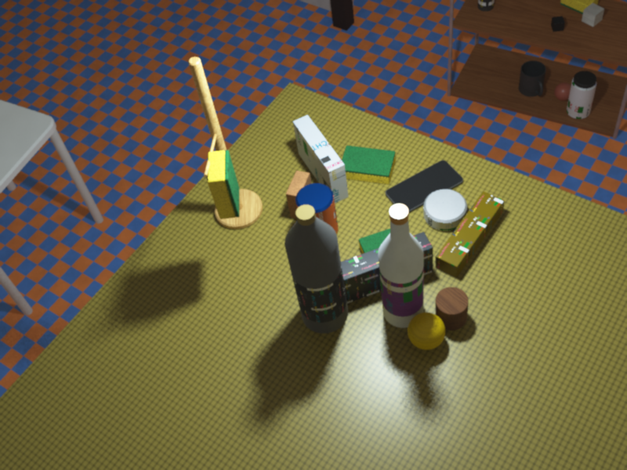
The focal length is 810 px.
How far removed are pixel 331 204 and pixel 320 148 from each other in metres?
0.148

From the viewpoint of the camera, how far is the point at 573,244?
61.28 inches

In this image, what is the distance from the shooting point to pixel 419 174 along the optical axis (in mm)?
1692

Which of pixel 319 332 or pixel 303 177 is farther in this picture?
pixel 303 177

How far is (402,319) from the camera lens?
1.468 metres

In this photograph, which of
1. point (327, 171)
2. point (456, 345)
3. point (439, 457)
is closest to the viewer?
point (439, 457)

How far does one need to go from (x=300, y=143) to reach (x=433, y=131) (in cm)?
113.0

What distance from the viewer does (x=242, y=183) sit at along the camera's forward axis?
1742mm

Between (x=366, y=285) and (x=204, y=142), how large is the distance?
4.832 feet

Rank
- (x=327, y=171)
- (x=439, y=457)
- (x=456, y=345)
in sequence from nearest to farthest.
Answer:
(x=439, y=457) → (x=456, y=345) → (x=327, y=171)

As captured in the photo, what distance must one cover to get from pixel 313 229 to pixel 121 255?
1428mm

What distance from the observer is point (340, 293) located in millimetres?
1430

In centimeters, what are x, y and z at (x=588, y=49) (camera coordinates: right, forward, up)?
(83.2, 245.4, 56.1)

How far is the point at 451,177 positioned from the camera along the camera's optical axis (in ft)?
5.504

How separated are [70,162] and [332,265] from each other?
4.446ft

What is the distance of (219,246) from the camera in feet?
5.411

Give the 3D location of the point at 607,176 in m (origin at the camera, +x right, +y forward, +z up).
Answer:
(0.926, 2.550, 0.184)

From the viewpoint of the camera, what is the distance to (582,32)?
2501 mm

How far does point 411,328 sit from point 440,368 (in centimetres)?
8.9

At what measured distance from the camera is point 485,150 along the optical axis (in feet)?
8.764

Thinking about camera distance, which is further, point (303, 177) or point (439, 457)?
point (303, 177)

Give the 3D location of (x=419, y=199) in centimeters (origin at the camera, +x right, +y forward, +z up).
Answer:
(21.7, 165.3, 7.3)

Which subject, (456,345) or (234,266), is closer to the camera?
(456,345)
